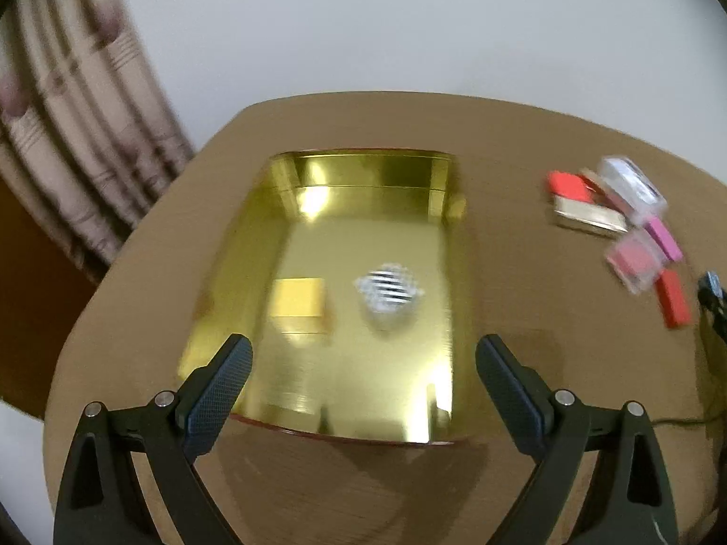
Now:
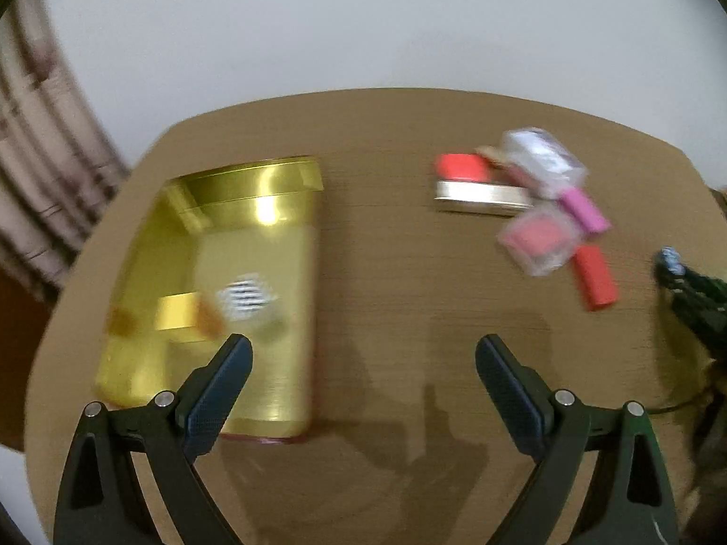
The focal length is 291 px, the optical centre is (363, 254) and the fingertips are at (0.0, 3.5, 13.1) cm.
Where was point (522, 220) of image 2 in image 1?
[621, 242]
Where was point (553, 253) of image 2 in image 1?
[645, 275]
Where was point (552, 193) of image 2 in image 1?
[640, 220]
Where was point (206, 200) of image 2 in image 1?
[311, 182]
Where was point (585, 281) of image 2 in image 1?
[666, 303]
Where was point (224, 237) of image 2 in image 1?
[331, 224]
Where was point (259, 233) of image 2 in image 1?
[381, 224]
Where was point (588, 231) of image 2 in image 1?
[668, 258]
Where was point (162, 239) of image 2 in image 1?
[260, 218]
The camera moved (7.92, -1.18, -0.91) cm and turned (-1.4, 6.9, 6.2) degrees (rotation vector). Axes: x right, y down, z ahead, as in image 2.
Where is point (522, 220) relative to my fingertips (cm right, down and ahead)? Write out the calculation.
Match in image 1: (621, 242)
Lens distortion: too large to triangulate
Depth by eye ~ 24.3 cm
Right of the camera ~ 14.9 cm
Down from the camera ~ -3.2 cm
Offset = (right, down, depth) - fingertips = (14.9, -3.2, 24.3) - (0.0, 3.5, 13.1) = (14.9, -6.7, 11.2) cm
If I closed now, would that point be between the fingertips? no
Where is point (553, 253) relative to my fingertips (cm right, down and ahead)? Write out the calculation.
Match in image 1: (645, 275)
Lens distortion: too large to triangulate
Depth by eye ~ 22.0 cm
Right of the camera ~ 16.9 cm
Down from the camera ~ -0.1 cm
Offset = (right, down, depth) - fingertips = (16.9, -0.1, 22.0) - (0.0, 3.5, 13.1) = (16.9, -3.6, 8.9) cm
If I closed now, would that point be between the fingertips? no
